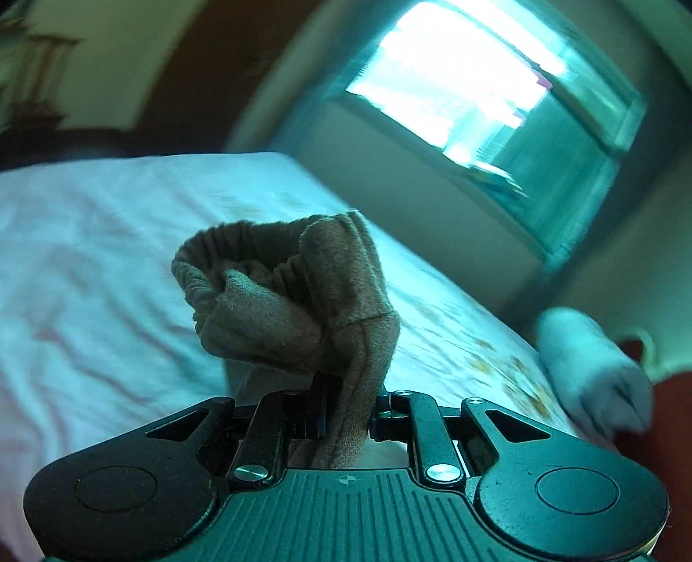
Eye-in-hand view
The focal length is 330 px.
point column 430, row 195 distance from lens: 69.0 in
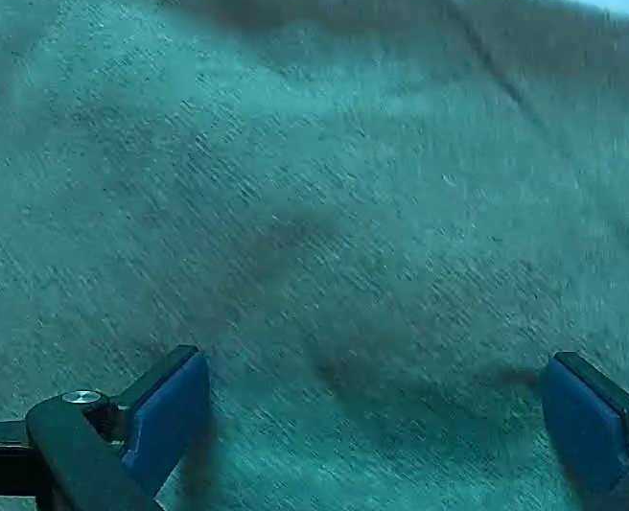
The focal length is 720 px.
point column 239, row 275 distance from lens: 6.9 in
